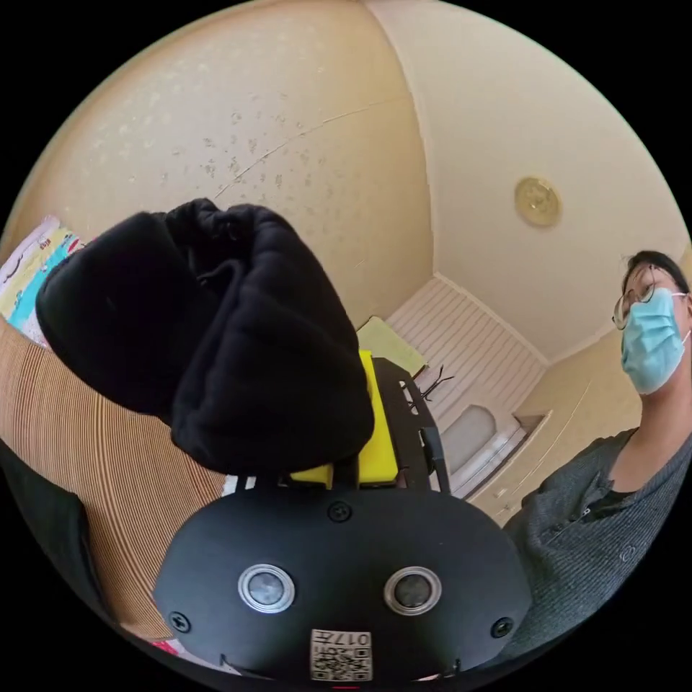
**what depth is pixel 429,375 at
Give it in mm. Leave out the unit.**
2521

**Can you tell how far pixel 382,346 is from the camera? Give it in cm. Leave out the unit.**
268.2

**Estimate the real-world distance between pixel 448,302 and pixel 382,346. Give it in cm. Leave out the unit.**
117.0

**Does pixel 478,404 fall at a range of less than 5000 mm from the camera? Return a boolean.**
true

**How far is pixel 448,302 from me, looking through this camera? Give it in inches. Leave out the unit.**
104.5

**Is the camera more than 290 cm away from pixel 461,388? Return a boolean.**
false

